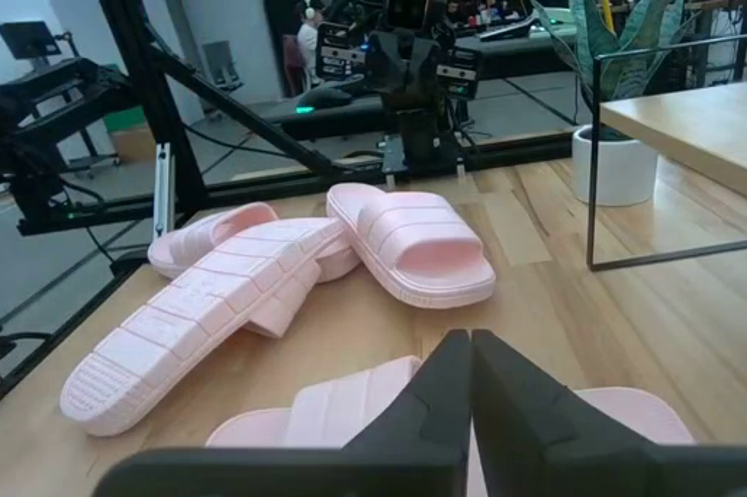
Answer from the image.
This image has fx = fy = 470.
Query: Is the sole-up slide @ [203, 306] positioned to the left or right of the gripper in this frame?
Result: left
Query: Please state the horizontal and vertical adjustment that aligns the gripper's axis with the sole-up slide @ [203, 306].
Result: 17.8 cm to the left; 9.7 cm down
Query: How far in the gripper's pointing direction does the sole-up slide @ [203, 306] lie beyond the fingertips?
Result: 22.2 cm
